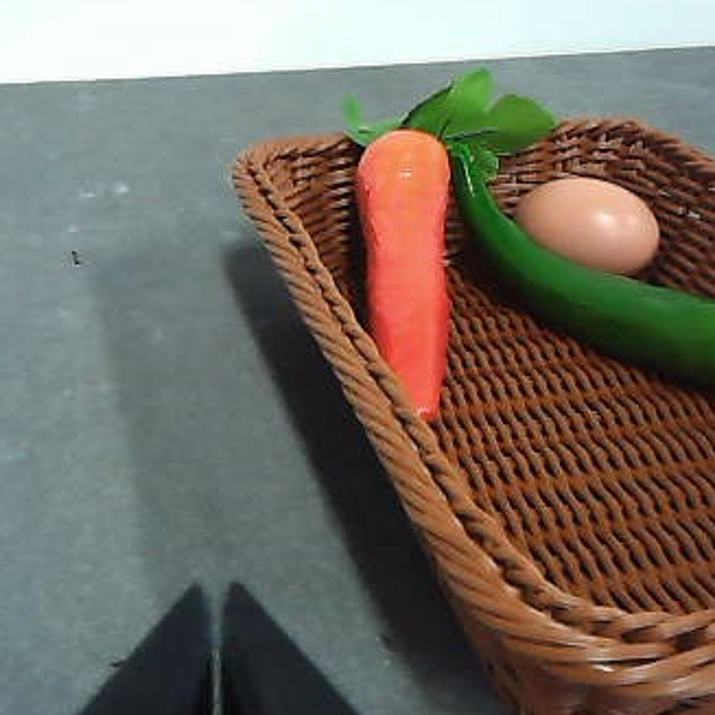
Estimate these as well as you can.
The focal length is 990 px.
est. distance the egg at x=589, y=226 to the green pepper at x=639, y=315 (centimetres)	5.8
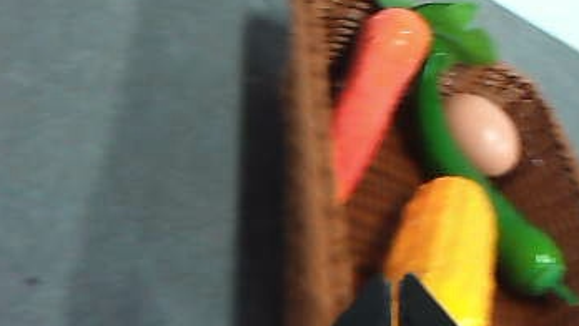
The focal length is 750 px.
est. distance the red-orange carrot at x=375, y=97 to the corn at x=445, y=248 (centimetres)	10.4
